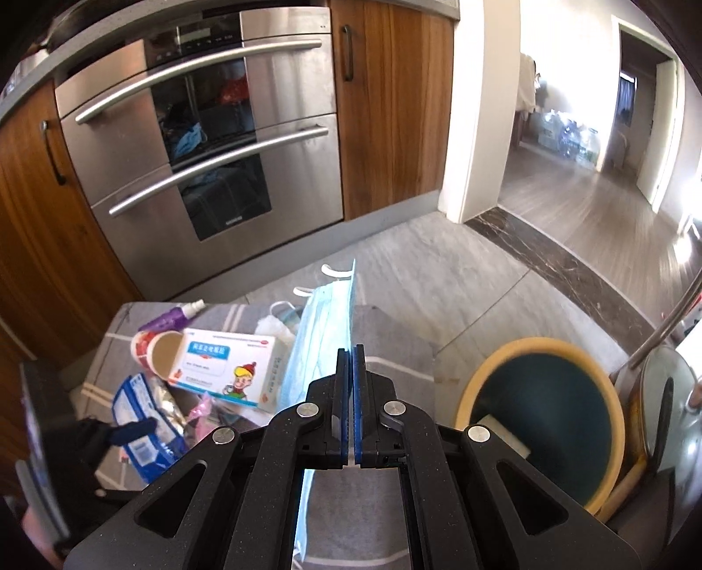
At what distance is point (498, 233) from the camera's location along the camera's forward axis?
892 mm

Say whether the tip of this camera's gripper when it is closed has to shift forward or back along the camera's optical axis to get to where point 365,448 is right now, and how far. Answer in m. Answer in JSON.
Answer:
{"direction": "back", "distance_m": 0.063}

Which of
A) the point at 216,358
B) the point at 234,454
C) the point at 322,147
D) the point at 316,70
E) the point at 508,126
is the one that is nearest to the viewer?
the point at 234,454

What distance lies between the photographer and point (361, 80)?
0.506 meters

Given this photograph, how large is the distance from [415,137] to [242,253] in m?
0.604

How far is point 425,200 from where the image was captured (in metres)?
0.922

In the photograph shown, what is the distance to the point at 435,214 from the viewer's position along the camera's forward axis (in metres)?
0.979

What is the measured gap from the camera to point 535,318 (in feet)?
2.036

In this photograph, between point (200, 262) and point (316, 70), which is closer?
point (316, 70)

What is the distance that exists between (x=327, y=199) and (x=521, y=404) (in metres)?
0.645

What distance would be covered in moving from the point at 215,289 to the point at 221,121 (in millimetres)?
425

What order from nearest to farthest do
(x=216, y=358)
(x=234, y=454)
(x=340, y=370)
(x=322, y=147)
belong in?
(x=234, y=454) → (x=340, y=370) → (x=216, y=358) → (x=322, y=147)

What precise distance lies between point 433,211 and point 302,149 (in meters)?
0.616

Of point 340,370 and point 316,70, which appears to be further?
point 316,70

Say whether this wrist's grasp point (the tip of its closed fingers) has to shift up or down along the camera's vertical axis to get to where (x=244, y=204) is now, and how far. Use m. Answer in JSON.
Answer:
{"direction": "up", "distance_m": 0.232}

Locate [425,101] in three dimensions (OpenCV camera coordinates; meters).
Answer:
(0.219, -0.563, 0.639)

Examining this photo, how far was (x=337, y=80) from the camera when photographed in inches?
18.80

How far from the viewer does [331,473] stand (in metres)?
0.230

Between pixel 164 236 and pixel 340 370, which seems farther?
pixel 164 236

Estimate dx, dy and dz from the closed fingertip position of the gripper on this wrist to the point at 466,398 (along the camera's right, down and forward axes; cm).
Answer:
(11.8, 7.7, 11.8)

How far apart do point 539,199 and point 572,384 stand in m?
1.247

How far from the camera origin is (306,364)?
0.167 m

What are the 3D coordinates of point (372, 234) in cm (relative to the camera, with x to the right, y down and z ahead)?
(6.8, -18.4, 88.0)

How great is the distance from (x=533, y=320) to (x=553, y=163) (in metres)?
1.986

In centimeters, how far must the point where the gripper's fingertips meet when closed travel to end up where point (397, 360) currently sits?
23.3

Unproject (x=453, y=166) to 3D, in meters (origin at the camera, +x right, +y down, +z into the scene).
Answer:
(0.355, -0.433, 0.832)

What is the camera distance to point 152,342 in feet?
0.881
